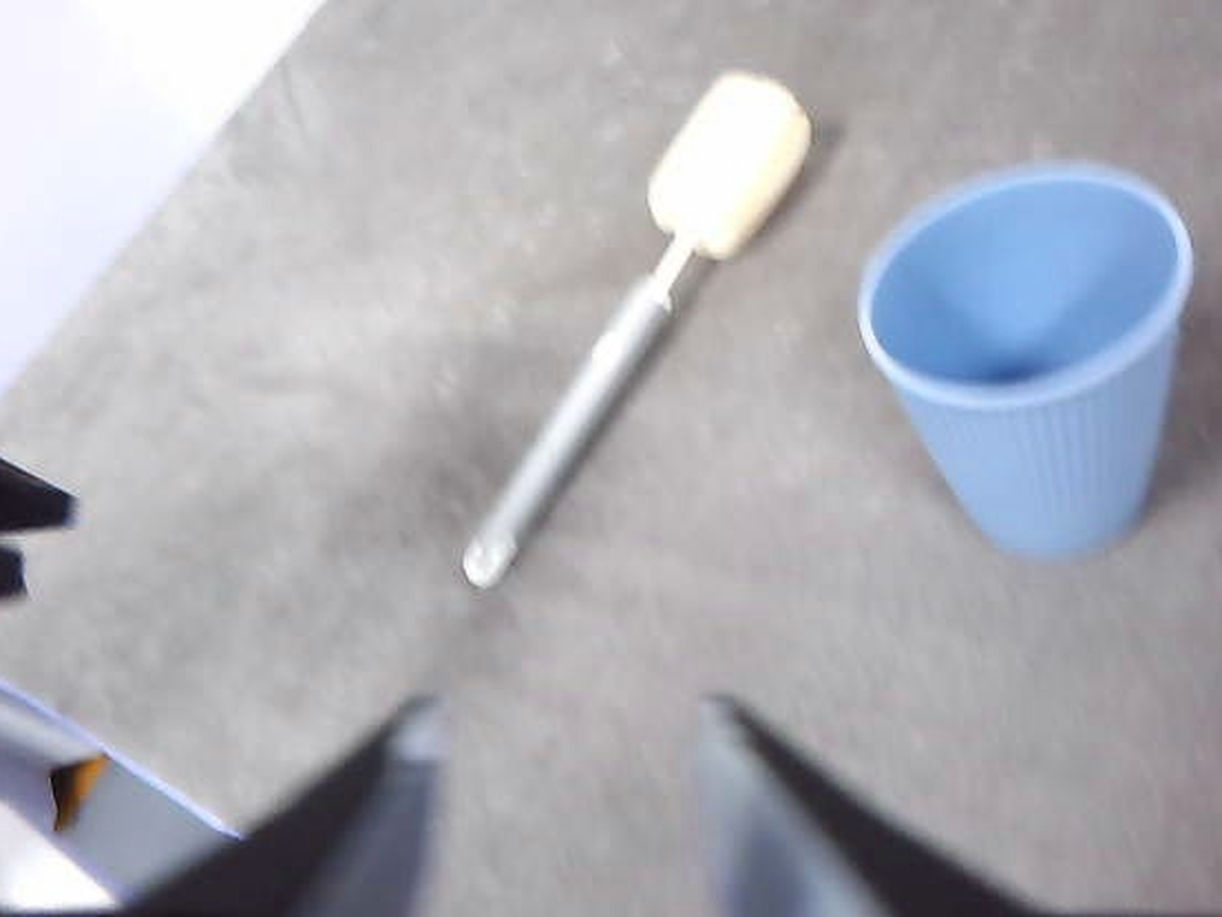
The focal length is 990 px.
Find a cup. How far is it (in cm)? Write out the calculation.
Pixel: (1022, 303)
Opposite edges: (978, 524), (1049, 165)
Span in the image = sqrt((1049 - 978)**2 + (524 - 165)**2) = 366 px
True span ~ 11.2 cm
Distance from the camera = focal length * true span / span in the image = 990 * 11.2 / 366 = 30.3 cm
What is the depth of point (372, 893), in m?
0.095
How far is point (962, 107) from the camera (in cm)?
46.5
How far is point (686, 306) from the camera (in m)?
0.479
